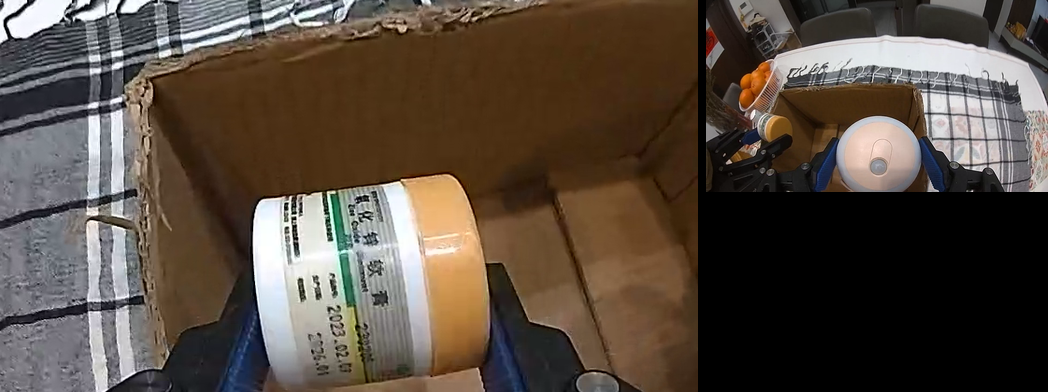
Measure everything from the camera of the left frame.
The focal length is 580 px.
Operator: Tell me how wide the white jar at x=370, y=280 is. I need it in mm. Digits only.
Robot: 39
Operator: Tell me the distance from the camera to the white jar at x=370, y=280. I need it in mm. Digits only.
Robot: 91
Operator: How far back from the lens is the open cardboard box at x=473, y=70 (mm)? Digits only.
Robot: 187
